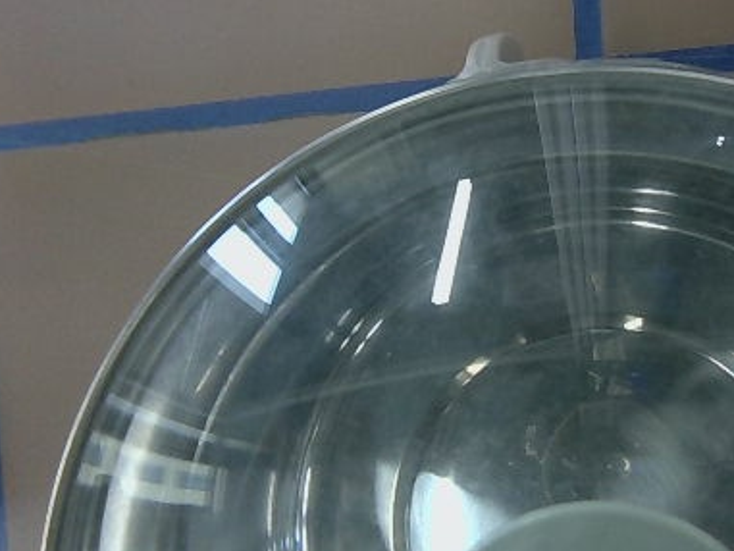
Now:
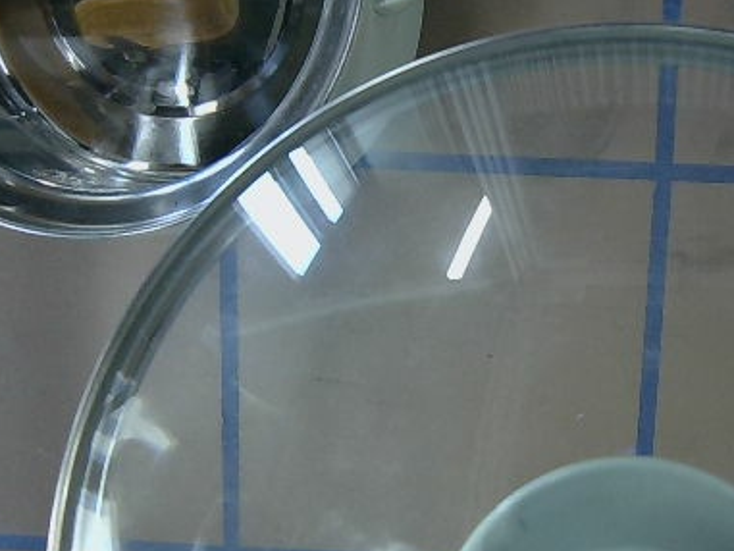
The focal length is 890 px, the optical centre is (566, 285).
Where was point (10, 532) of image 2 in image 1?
out of view
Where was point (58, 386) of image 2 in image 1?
out of view
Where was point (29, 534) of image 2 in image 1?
out of view
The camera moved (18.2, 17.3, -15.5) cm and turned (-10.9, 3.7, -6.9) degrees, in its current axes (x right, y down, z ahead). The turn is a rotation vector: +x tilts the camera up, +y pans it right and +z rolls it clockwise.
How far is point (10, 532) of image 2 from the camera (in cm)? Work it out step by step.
Match in image 1: out of view, so can't triangulate
Depth by eye: about 53.1 cm
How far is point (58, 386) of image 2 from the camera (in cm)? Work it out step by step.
Match in image 1: out of view, so can't triangulate
Depth by eye: about 51.5 cm
